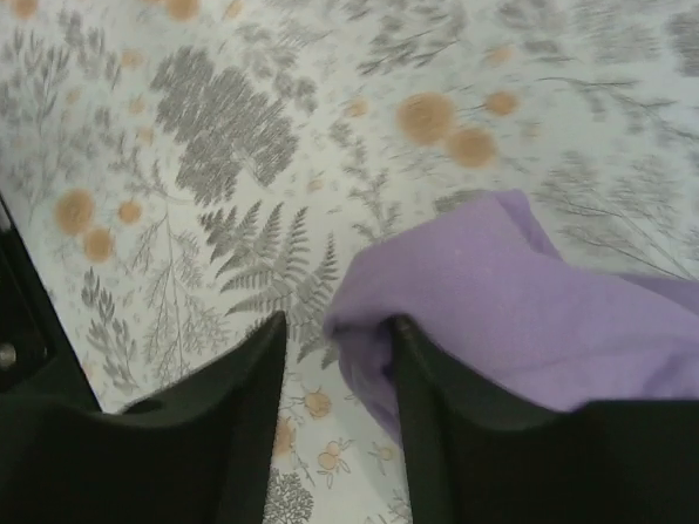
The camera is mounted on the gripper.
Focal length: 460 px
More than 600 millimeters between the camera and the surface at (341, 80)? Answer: No.
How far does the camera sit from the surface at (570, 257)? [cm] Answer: 31 centimeters.
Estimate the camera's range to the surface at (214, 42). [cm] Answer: 38 centimeters.
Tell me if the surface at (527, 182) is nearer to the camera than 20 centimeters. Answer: No.
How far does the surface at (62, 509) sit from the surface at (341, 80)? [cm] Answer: 36 centimeters.
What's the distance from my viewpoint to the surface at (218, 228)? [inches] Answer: 14 inches.
